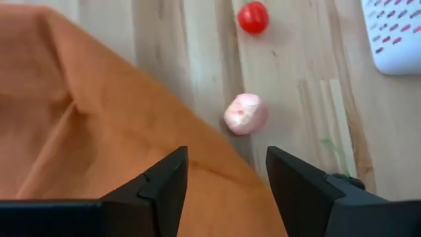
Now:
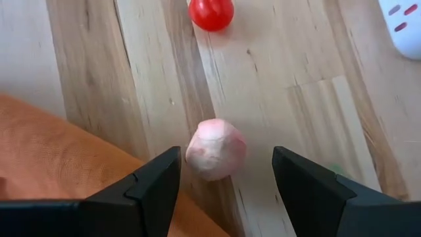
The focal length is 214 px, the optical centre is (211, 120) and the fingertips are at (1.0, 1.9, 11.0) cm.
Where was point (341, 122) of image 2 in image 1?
[332, 111]
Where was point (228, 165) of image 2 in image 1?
[255, 124]
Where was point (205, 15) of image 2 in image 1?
[249, 22]
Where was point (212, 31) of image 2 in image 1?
[251, 34]
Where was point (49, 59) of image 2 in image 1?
[127, 33]
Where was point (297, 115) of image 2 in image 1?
[302, 101]
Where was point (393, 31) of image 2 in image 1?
[374, 53]
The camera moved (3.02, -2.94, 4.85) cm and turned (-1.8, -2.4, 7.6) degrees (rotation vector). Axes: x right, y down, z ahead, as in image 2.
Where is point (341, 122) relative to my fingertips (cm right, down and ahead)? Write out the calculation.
In image 1: (332, 111)
Lens distortion: small
Corrected for the turn = (332, 111) rotated by (1.8, 2.4, -7.6) degrees = (342, 87)
Parallax in y = 87 - 122 = -35 px
Pixels from centre = 87 - 120 = -33 px
Depth = (focal length × move down - pixels from centre × move ahead) / parallax = (214 × (-2.94) - (-33) × 4.85) / (-35) = (-629.16 - (-160.05)) / (-35) = -469.11 / (-35) = 13.4 cm
Right of the camera = (x - centre x) × depth / focal length = (341 - 211) × 13.4 / 214 = 8.1 cm
Down from the camera = (y - centre y) × depth / focal length = (122 - 120) × 13.4 / 214 = 0.1 cm
Offset = (right, down, depth) - fingertips = (8.1, 0.1, 13.4) - (1.0, 1.9, 11.0) = (7.1, -1.8, 2.4) cm
Between the fingers? no
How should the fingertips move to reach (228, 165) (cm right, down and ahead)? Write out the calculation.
In image 1: (255, 124)
Lens distortion: small
Corrected for the turn = (255, 124) rotated by (1.8, 2.4, -7.6) degrees = (264, 111)
Parallax in y = 111 - 165 = -54 px
Pixels from centre = 111 - 120 = -9 px
Depth = (focal length × move down - pixels from centre × move ahead) / parallax = (214 × (-2.94) - (-9) × 4.85) / (-54) = (-629.16 - (-43.65)) / (-54) = -585.51 / (-54) = 10.8 cm
Right of the camera = (x - centre x) × depth / focal length = (228 - 211) × 10.8 / 214 = 0.9 cm
Down from the camera = (y - centre y) × depth / focal length = (165 - 120) × 10.8 / 214 = 2.3 cm
Offset = (right, down, depth) - fingertips = (0.9, 2.3, 10.8) - (1.0, 1.9, 11.0) = (-0.1, 0.4, -0.2) cm
Between the fingers? yes
